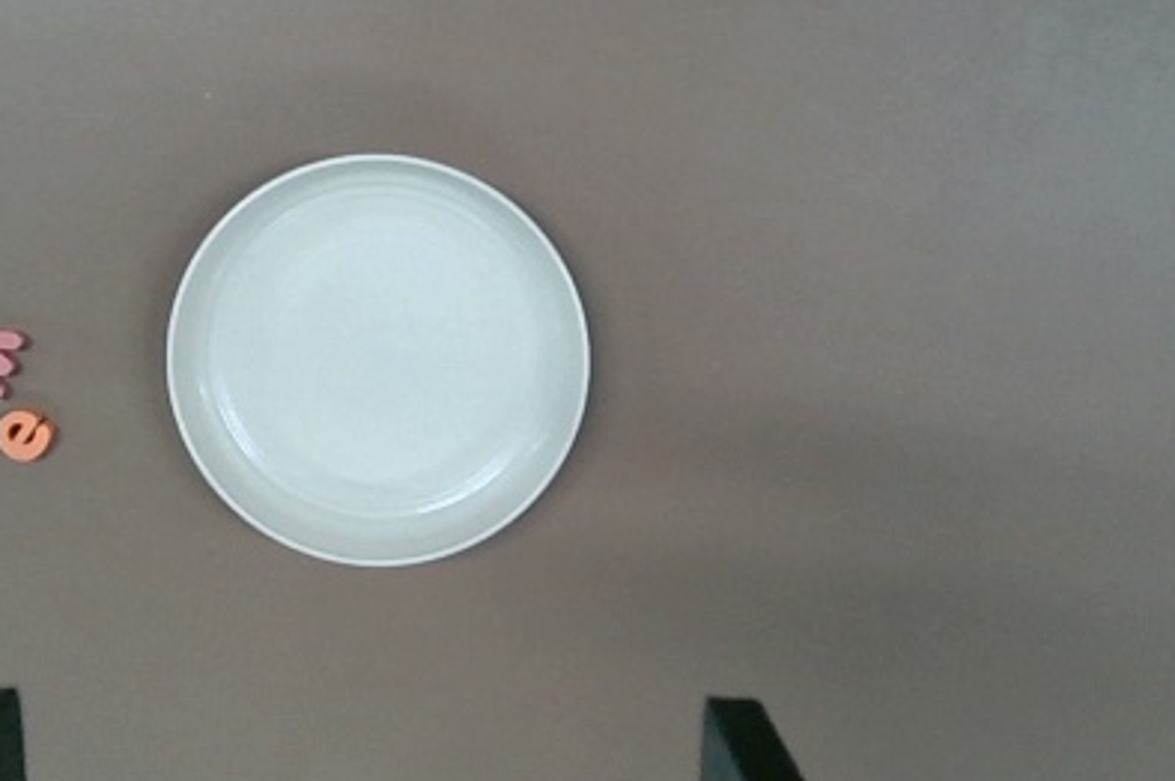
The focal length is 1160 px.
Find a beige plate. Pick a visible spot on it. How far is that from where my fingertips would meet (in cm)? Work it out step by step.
Where the fingertips would meet: pixel (372, 722), depth: about 16.4 cm
Beige plate: pixel (374, 359), depth: about 56.4 cm
Ahead = object depth - fingertip depth = 56.4 - 16.4 = 40.0 cm
Right of the fingertips: about -2.6 cm
Down from the fingertips: about -3.2 cm
Total distance = sqrt(ahead^2 + right^2 + down^2) = sqrt(40.0^2 + (-2.6)^2 + (-3.2)^2) = 40.2 cm
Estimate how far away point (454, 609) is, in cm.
59.0
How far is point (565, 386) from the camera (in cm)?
55.4
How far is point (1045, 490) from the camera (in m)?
0.578
